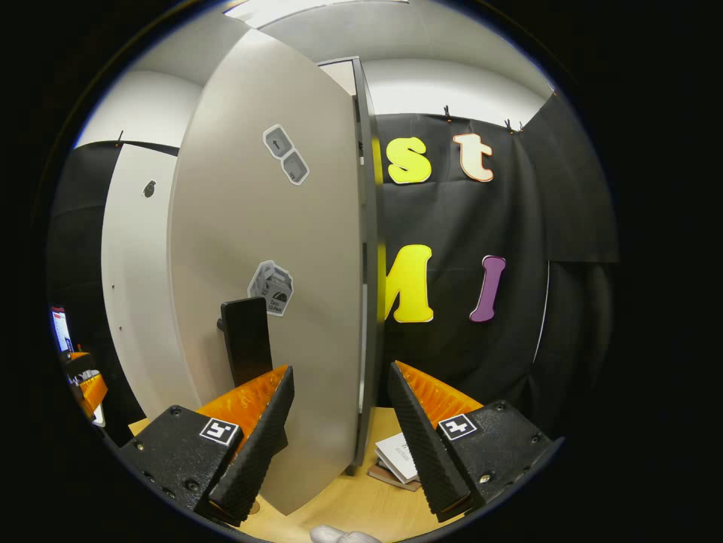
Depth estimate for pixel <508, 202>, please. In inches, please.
About 28.1 inches
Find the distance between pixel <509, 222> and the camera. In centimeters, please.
About 72.2 centimeters
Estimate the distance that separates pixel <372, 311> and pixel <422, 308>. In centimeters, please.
About 52.6 centimeters
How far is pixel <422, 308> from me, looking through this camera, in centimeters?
About 79.8 centimeters
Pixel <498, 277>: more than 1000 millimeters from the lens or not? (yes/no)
No
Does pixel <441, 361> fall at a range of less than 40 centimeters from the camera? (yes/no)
No
